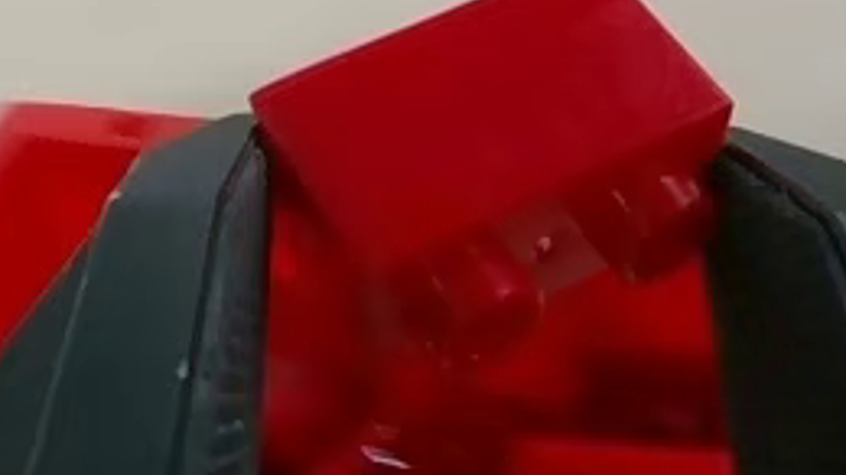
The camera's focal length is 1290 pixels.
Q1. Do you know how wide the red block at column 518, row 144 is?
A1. It measures about 1.2in.

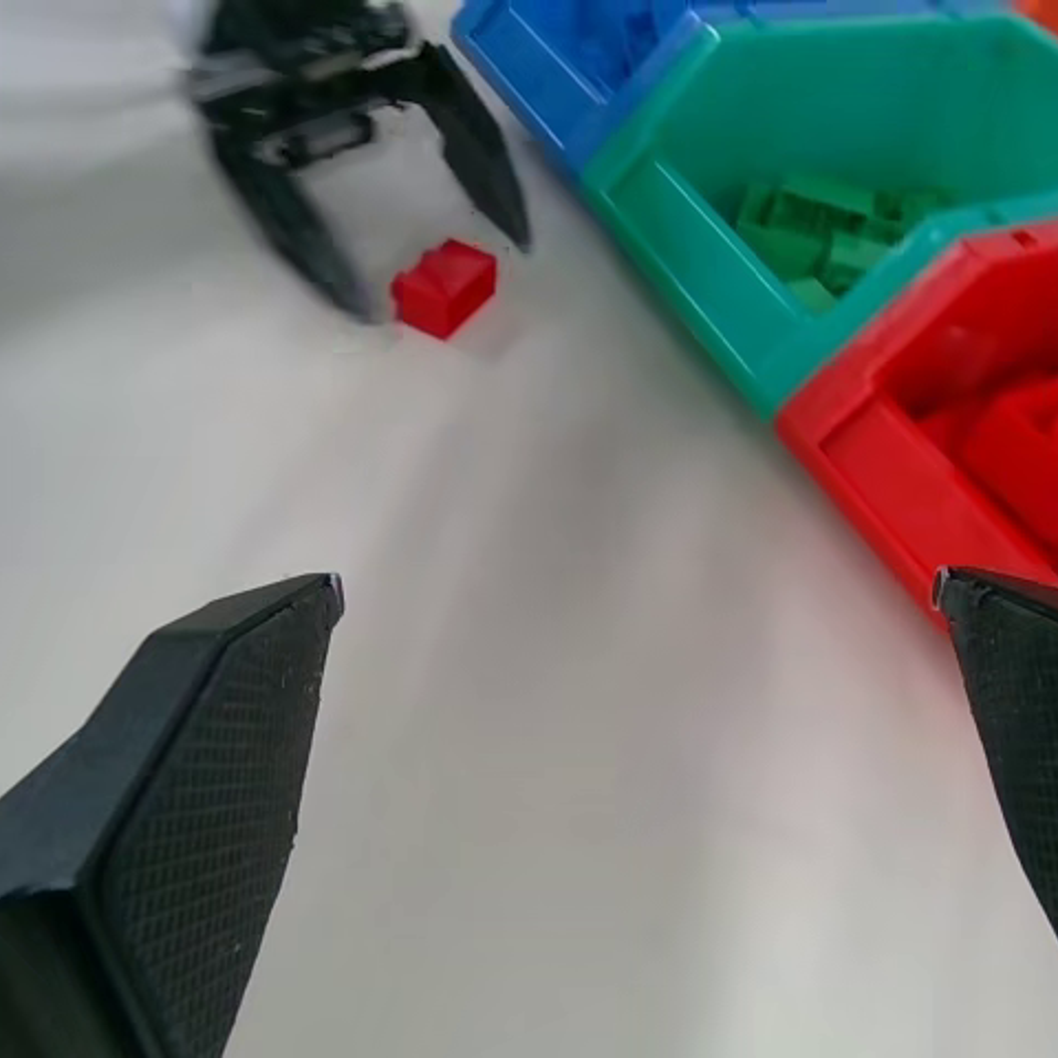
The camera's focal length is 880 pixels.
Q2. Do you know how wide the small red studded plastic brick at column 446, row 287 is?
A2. It measures about 0.9in.

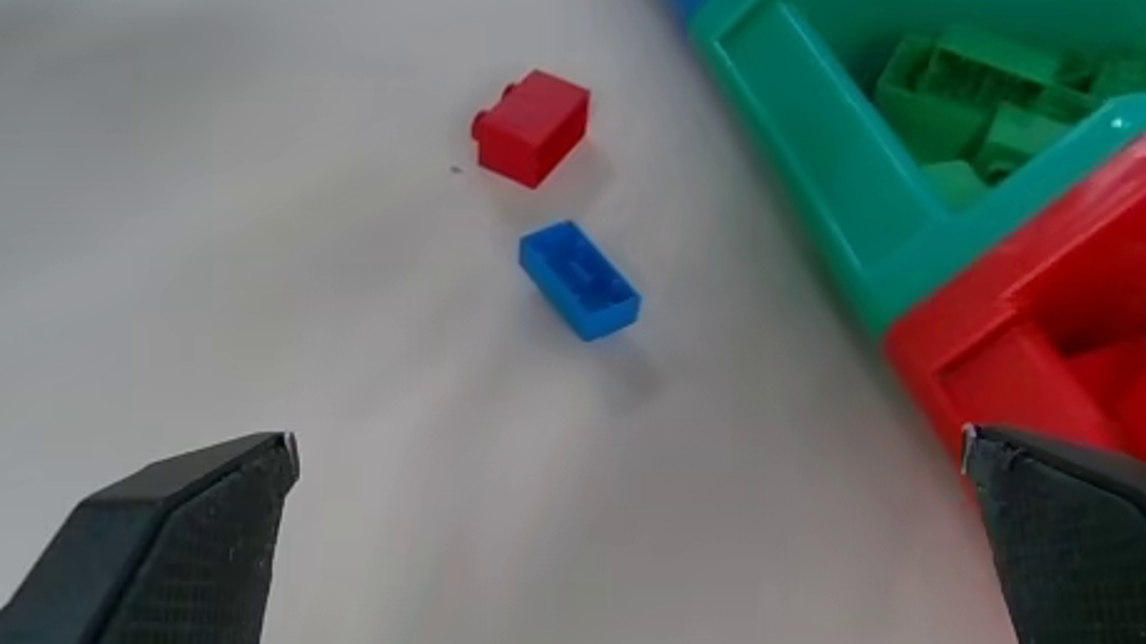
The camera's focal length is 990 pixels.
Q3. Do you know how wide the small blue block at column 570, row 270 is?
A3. It measures about 0.7in.

